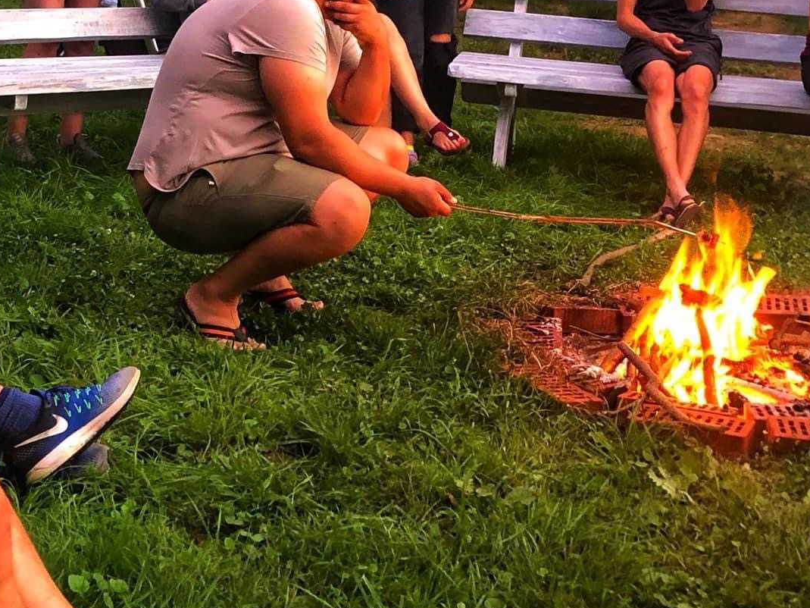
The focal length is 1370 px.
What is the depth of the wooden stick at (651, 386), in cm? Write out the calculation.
Endpoints: (623, 341), (680, 422)
True size ≈ 27.5 cm
Size in pixels = sqrt((680 - 623)^2 + (422 - 341)^2) = 99 px
Distance = focal length * true size / size in pixels = 1370 * 27.5 / 99 = 380.6 cm
